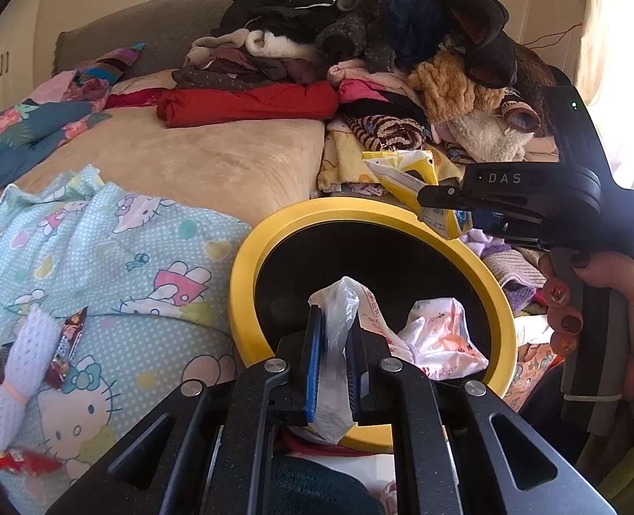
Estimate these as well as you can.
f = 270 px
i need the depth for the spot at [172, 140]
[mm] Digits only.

518

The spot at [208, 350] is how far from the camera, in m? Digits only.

0.197

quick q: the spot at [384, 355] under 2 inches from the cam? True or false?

False

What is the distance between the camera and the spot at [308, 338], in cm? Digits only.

9.4

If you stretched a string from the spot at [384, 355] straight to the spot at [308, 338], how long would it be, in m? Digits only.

0.028

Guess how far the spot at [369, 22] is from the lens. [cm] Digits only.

60.0

